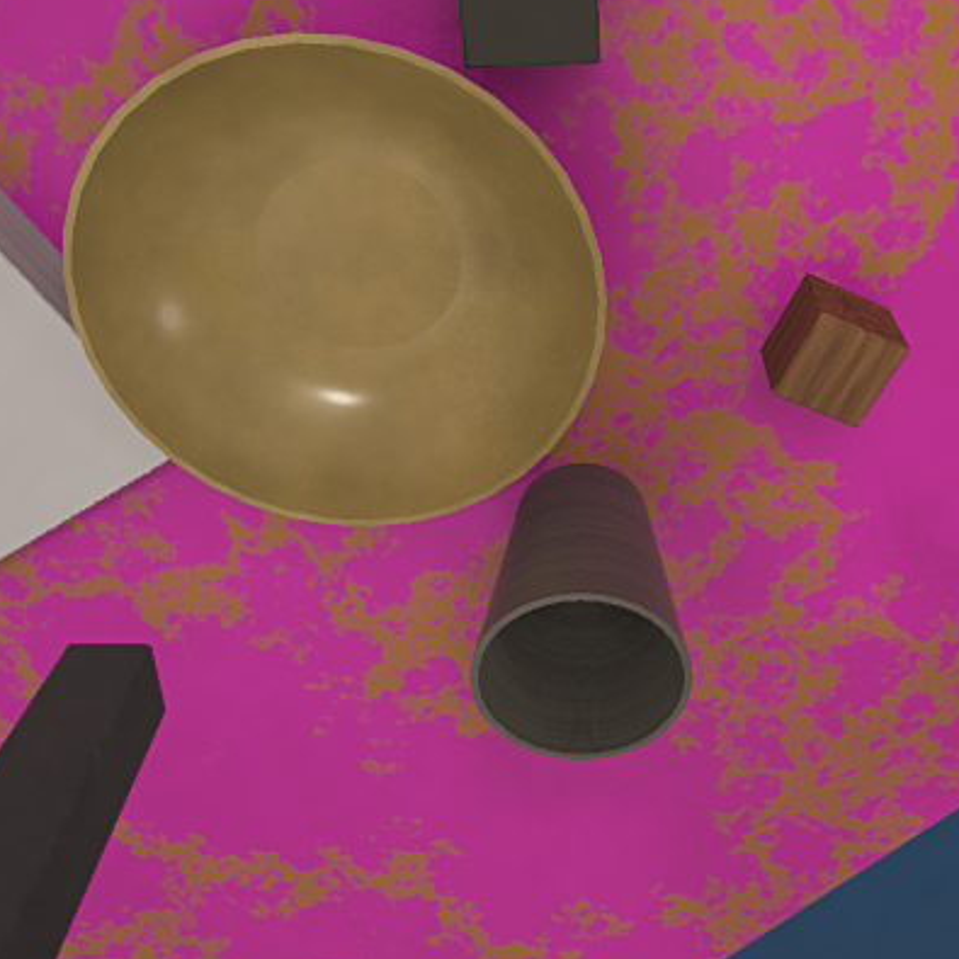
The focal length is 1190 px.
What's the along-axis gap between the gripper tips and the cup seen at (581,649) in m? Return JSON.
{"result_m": 0.293}

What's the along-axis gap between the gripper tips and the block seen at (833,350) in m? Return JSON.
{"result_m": 0.303}

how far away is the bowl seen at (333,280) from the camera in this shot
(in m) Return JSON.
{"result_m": 0.462}

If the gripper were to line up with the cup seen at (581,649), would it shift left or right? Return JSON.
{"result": "left"}

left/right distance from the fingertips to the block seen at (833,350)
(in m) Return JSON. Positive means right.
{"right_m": 0.081}

